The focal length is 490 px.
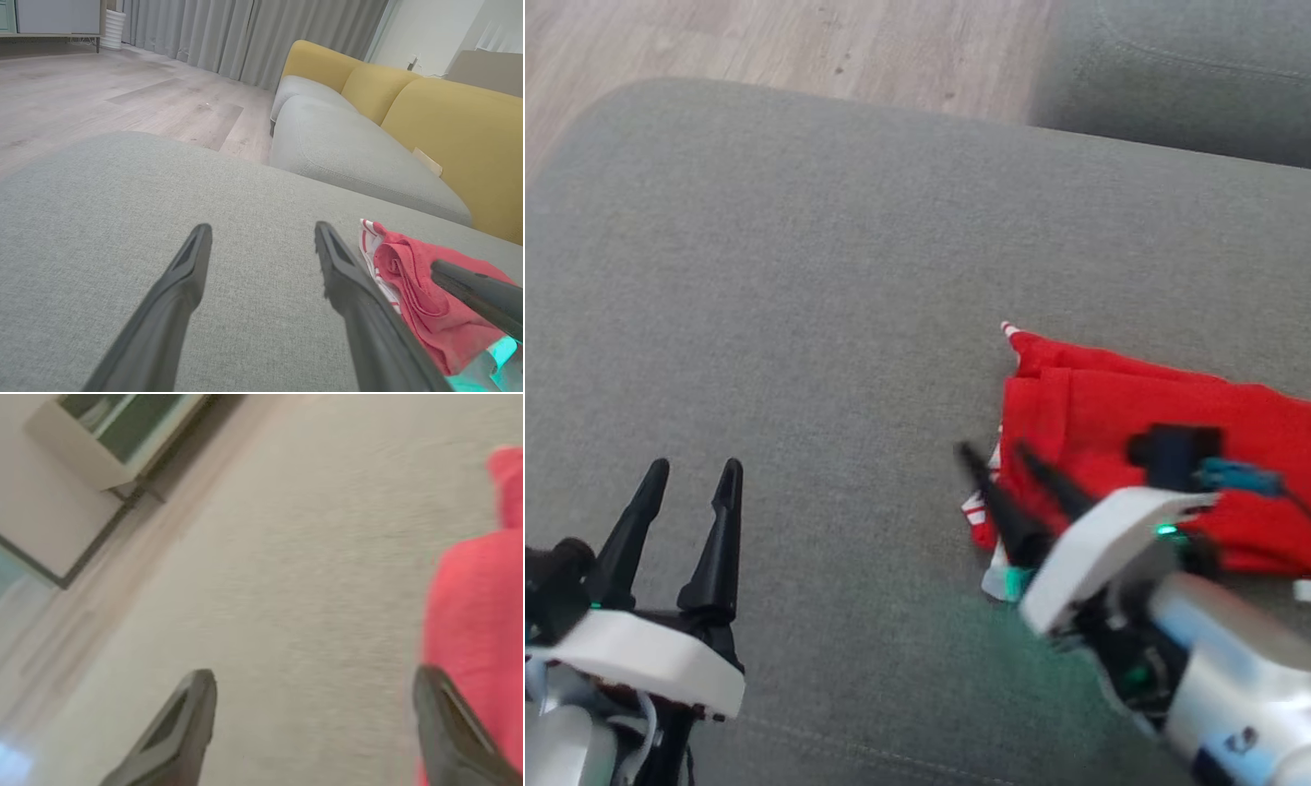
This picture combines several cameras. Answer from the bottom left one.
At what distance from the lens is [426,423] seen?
28.9 cm

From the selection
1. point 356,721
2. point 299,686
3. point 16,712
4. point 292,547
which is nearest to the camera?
point 356,721

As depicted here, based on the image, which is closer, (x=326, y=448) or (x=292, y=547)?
(x=292, y=547)

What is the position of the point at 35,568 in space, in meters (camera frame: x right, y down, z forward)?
(-0.893, -0.084, 2.055)

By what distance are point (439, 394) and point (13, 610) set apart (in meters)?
2.635

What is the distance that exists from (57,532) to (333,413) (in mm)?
1896

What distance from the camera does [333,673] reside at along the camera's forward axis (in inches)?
8.07

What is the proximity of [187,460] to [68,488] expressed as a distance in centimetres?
49.4

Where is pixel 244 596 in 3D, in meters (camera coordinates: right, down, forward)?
(-0.010, 0.004, 0.305)

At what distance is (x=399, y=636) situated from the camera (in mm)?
191

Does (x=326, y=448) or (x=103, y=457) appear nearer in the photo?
(x=326, y=448)

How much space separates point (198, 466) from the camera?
2.025m

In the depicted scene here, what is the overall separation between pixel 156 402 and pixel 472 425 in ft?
6.542

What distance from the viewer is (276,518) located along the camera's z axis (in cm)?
34.8

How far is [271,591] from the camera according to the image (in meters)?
0.285

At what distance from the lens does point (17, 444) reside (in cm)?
199.2

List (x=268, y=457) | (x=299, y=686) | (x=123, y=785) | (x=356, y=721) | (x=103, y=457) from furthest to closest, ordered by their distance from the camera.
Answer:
(x=103, y=457) → (x=268, y=457) → (x=299, y=686) → (x=356, y=721) → (x=123, y=785)

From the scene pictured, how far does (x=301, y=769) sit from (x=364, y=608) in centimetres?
7.6

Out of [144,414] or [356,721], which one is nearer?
[356,721]

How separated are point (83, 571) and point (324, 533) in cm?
201.9

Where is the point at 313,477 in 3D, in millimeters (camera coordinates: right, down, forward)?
(37, -78, 350)

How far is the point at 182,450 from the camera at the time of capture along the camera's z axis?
7.645ft

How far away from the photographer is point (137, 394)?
2.016 meters
